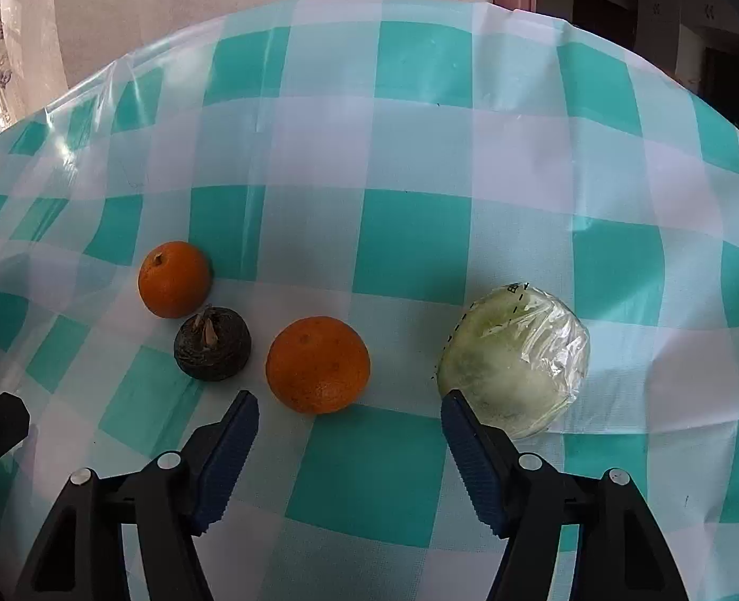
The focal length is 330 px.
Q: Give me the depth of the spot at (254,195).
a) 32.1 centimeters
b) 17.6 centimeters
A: b) 17.6 centimeters
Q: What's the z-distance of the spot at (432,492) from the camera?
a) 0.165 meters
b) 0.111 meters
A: b) 0.111 meters
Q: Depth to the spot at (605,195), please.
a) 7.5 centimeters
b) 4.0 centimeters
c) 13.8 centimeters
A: c) 13.8 centimeters
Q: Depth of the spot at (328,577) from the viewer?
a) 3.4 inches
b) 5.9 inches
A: a) 3.4 inches
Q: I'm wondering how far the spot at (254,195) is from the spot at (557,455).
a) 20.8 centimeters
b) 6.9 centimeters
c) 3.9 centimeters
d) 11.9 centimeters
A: a) 20.8 centimeters
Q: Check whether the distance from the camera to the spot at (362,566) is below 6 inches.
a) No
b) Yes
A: b) Yes
